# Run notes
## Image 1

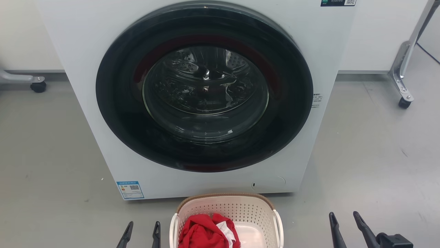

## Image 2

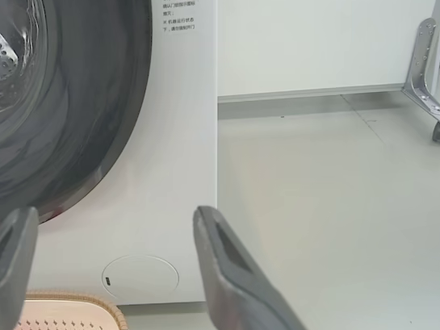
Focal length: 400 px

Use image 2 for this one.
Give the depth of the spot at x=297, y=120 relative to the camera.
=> Approx. 1.163 meters.
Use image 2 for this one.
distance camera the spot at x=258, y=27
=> Approx. 0.991 meters.
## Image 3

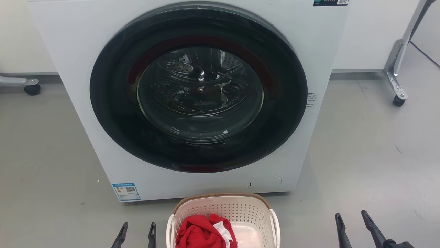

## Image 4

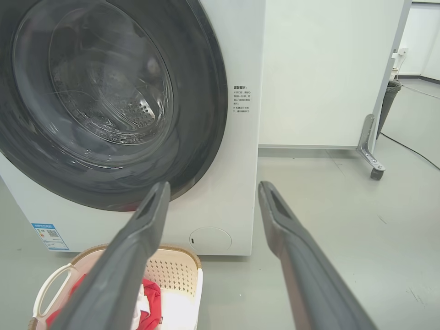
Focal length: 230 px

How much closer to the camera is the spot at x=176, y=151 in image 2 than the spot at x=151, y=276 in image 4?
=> 0.090 meters.
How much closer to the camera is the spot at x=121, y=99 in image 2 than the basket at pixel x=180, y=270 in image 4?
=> 0.132 meters.
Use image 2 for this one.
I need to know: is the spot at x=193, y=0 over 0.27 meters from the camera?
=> Yep.
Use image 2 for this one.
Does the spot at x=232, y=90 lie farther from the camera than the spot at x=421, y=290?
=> Yep.
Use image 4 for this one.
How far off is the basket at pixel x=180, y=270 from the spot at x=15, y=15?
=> Approx. 0.550 meters.
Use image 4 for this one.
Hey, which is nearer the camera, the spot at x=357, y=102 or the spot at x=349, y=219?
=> The spot at x=349, y=219.
